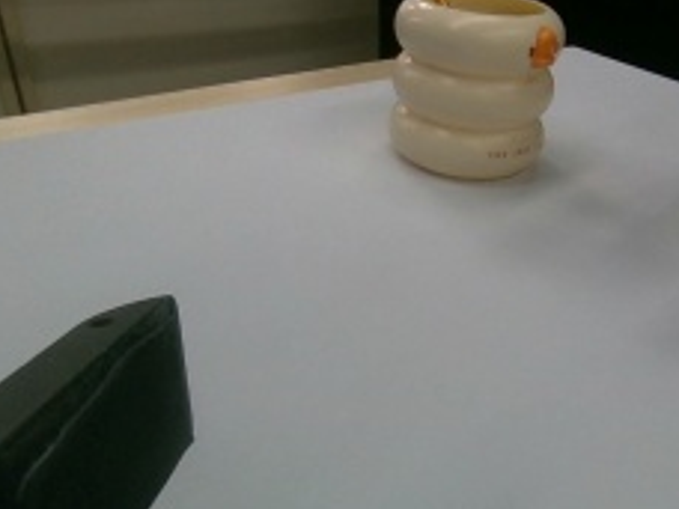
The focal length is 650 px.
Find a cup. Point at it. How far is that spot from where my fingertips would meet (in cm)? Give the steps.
Where the fingertips would meet: at (485, 314), depth: about 11.2 cm
Cup: at (472, 75), depth: about 36.4 cm
Ahead = object depth - fingertip depth = 36.4 - 11.2 = 25.2 cm
Right of the fingertips: about 1.7 cm
Down from the fingertips: about -12.0 cm
Distance = sqrt(ahead^2 + right^2 + down^2) = sqrt(25.2^2 + 1.7^2 + (-12.0)^2) = 28.0 cm
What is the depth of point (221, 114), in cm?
45.7
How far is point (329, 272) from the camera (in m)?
0.304
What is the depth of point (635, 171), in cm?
44.4
